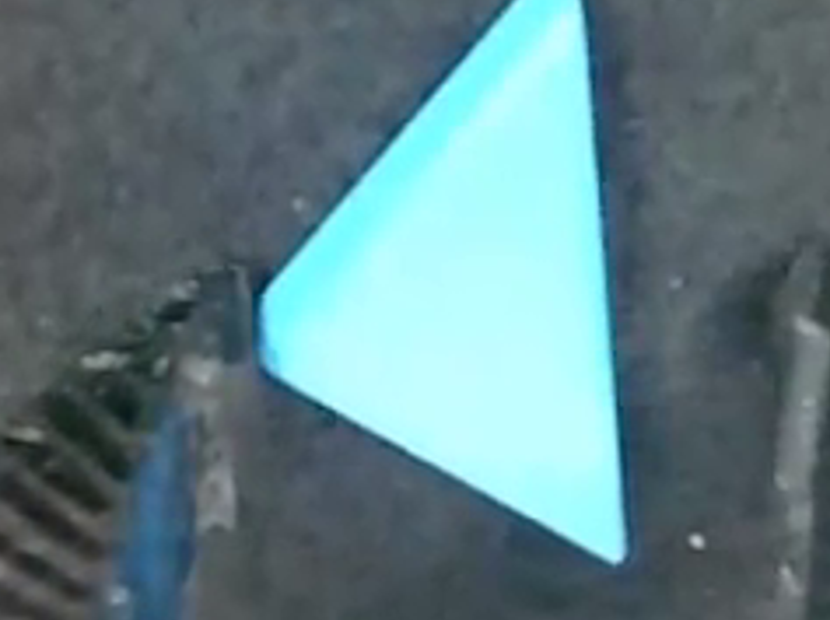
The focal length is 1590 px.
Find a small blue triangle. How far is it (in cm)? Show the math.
Position in the image: (443, 310)
Endpoints: (266, 288), (605, 262)
Apparent size = sqrt((605 - 266)^2 + (288 - 262)^2) = 340 px
True size ≈ 2.6 cm
Distance = focal length * true size / apparent size = 1590 * 2.6 / 340 = 12.2 cm
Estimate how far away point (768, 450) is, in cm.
13.0
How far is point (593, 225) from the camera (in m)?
0.113
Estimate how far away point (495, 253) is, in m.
0.114
